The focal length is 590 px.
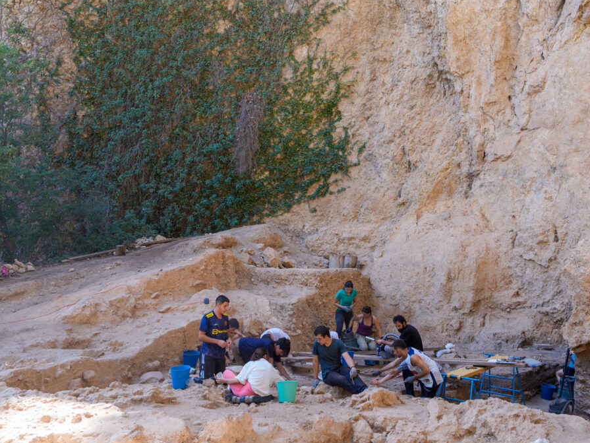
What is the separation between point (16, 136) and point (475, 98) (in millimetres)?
11058

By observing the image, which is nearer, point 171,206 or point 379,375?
point 379,375

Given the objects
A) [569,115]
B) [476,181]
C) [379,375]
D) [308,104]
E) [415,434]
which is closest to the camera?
[415,434]

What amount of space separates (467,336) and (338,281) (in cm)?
278

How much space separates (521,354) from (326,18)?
1029 cm

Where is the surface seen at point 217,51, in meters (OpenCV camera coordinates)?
(-2.16, -4.74, 16.54)

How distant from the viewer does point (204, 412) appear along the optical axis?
20.2 feet

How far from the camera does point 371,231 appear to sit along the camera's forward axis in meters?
13.8

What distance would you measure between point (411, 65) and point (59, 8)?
10505 millimetres

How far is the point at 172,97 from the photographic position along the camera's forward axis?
16.7 m

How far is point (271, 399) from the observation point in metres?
6.90

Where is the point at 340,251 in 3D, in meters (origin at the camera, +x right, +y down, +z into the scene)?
(1.09, 0.71, 13.95)

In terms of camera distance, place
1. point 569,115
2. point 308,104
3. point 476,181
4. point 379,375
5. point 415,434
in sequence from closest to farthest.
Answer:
point 415,434 → point 379,375 → point 569,115 → point 476,181 → point 308,104

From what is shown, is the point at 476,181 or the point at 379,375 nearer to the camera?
the point at 379,375

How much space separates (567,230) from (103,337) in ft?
26.3

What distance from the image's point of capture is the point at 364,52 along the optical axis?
15.5 metres

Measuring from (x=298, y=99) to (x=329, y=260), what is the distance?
461 cm

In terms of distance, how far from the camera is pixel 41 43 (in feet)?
57.8

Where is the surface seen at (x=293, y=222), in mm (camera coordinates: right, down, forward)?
(-26, 34, 15086)

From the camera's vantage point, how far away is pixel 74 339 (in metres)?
8.98

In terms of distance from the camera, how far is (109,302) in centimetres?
973

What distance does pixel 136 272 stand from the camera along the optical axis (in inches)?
438

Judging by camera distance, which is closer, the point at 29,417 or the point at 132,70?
the point at 29,417
